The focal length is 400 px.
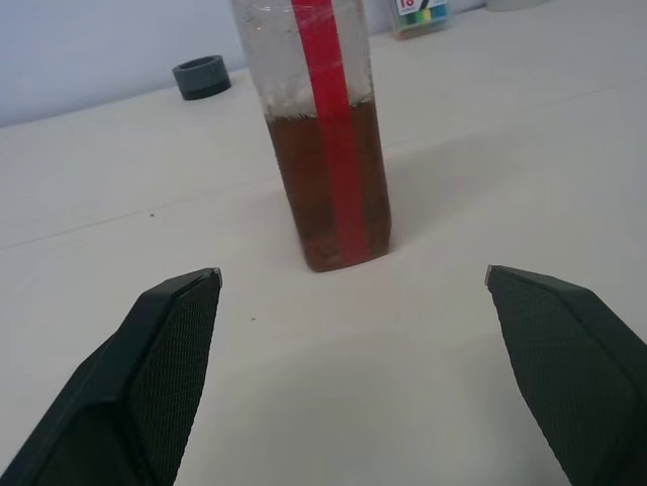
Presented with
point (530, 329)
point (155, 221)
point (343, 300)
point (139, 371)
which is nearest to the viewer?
point (139, 371)

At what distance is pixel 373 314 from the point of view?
15.6cm

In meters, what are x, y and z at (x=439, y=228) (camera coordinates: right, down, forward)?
(0.055, -0.007, 0.192)

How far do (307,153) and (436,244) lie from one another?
0.240ft

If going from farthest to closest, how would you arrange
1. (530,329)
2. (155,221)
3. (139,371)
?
(155,221)
(530,329)
(139,371)

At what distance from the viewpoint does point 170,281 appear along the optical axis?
8.9 cm

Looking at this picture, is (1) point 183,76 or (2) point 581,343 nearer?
(2) point 581,343

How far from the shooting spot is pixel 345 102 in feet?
0.489

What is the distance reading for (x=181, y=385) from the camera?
0.074 metres

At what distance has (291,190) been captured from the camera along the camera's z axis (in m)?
0.164

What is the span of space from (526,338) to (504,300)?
12 millimetres

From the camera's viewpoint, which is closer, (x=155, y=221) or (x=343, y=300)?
(x=343, y=300)

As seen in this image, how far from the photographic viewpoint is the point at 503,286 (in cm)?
9.4

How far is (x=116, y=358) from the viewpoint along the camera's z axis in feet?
0.200

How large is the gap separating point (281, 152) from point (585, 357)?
4.83 inches

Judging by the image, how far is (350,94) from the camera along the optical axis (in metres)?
0.148

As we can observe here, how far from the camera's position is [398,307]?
157 millimetres

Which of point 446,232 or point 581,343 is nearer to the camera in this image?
point 581,343

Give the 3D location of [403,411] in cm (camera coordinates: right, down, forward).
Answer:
(2.3, 4.9, 11.6)

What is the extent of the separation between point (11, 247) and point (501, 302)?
0.998 ft

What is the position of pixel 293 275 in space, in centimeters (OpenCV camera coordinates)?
(-1.4, 1.5, 18.5)

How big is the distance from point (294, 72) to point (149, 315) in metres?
0.105
